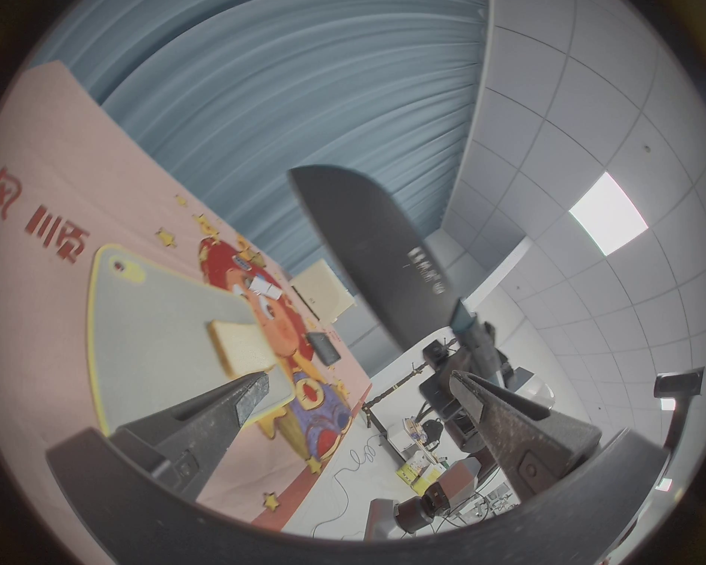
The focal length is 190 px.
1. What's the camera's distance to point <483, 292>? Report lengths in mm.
1718
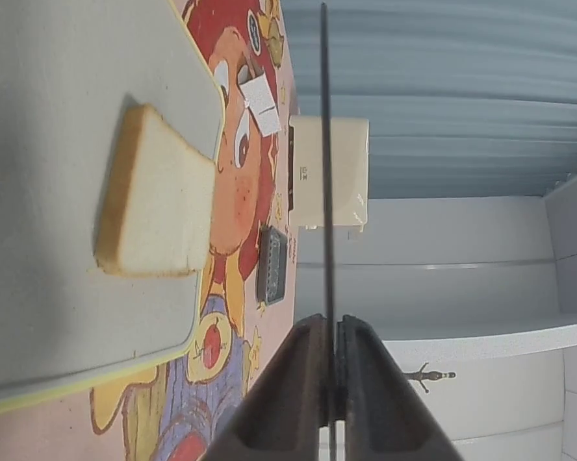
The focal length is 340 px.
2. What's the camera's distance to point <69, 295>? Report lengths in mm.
121
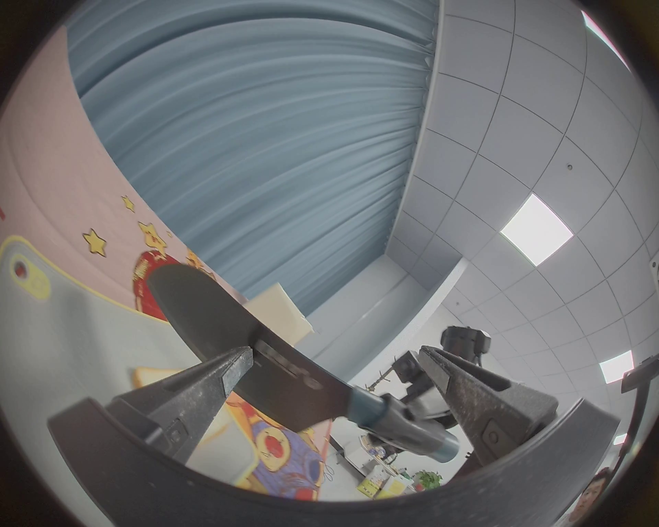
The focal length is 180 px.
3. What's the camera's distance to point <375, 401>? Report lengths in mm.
80
